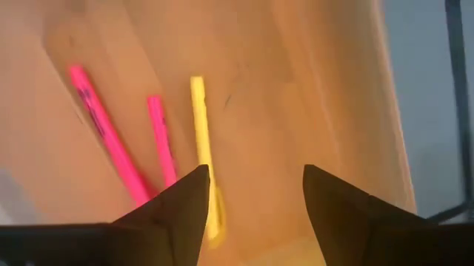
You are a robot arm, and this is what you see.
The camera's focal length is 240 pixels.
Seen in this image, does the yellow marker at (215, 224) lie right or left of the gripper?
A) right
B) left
B
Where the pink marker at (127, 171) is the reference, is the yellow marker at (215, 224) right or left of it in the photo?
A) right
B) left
A
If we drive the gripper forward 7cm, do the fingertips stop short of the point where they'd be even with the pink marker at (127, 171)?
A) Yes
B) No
B
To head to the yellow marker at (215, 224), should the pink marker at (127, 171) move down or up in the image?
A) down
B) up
A
